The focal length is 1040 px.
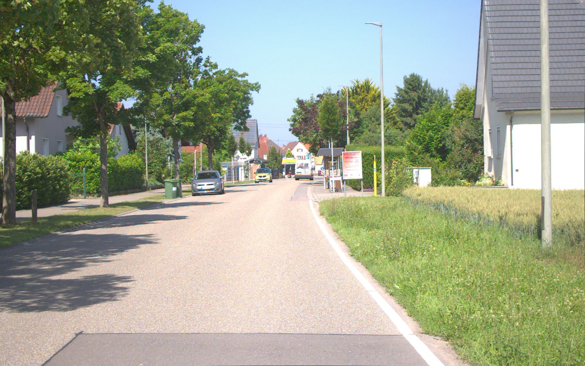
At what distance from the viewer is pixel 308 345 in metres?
8.93

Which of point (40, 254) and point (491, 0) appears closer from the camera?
point (40, 254)

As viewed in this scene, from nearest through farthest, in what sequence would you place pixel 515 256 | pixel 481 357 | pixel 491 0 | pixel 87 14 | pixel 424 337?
pixel 481 357 < pixel 424 337 < pixel 515 256 < pixel 87 14 < pixel 491 0

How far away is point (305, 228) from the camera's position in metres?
25.3

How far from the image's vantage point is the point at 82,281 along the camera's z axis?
13.9 metres

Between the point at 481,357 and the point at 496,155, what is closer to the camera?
the point at 481,357

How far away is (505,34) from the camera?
163ft

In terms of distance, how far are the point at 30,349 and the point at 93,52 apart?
56.6 feet

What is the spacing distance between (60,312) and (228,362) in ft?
11.1

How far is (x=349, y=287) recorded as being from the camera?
13276 millimetres

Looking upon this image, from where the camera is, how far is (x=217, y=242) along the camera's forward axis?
20227 millimetres

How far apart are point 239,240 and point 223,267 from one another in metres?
5.35

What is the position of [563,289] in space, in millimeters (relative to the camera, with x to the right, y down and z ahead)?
(3066, 1228, 11716)

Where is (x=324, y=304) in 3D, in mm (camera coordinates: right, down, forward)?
(371, 1370, 11501)

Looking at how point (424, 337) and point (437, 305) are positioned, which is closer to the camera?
point (424, 337)

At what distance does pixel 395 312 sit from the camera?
11.0 metres

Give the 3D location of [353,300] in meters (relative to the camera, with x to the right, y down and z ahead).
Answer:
(0.73, 1.38, 12.05)

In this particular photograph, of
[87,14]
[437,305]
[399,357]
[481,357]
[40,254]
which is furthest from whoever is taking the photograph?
[87,14]

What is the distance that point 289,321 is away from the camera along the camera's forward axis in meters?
10.3

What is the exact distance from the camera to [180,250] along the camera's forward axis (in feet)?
61.1

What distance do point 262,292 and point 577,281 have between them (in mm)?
3670

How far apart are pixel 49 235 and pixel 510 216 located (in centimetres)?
1070

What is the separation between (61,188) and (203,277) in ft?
108
